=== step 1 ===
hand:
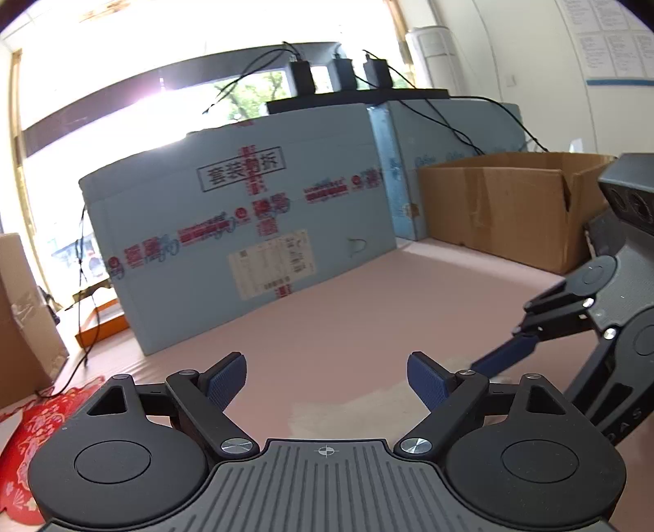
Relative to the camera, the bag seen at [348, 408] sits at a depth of 9 inches.
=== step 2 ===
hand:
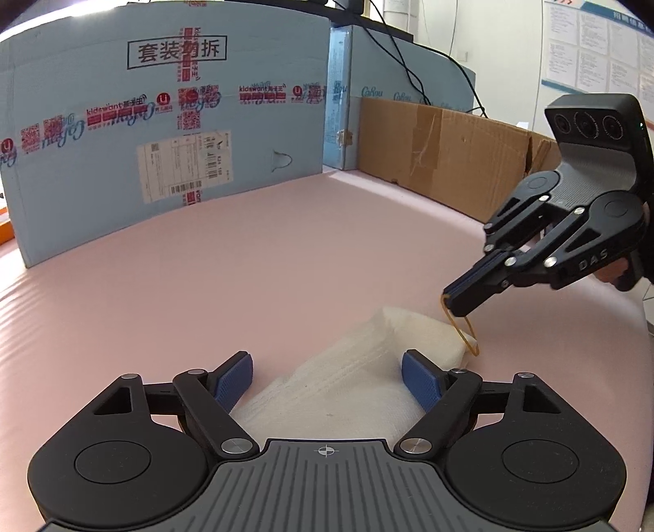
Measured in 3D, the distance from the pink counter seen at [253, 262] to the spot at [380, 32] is 19 inches.
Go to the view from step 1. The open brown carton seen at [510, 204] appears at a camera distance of 14 inches.
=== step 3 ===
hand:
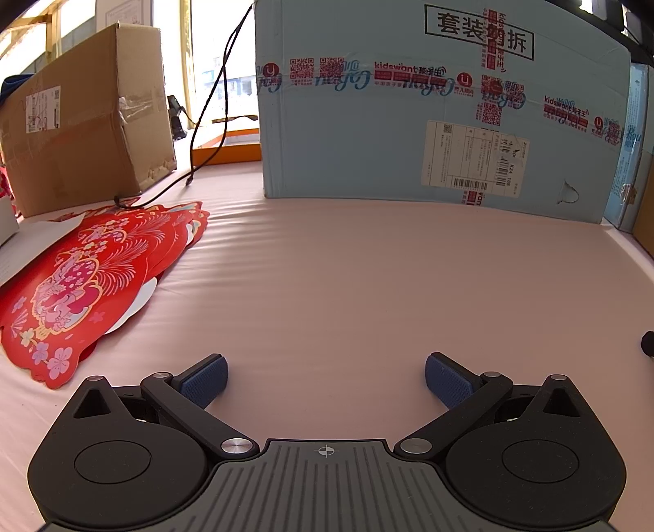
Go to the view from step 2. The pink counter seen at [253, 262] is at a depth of 10 inches.
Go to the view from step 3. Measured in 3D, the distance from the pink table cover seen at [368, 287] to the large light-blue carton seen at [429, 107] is 8 inches.
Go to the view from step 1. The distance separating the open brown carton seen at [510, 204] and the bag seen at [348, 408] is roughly 13 inches.
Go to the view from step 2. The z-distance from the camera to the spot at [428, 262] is 11 inches.
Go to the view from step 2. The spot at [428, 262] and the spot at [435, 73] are 21 inches apart.
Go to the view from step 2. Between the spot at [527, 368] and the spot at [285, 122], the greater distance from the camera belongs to the spot at [285, 122].
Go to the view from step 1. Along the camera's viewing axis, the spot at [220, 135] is 15 inches out.
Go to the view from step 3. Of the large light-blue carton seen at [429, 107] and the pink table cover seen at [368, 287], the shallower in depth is the pink table cover.
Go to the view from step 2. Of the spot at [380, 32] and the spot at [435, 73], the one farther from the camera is the spot at [435, 73].
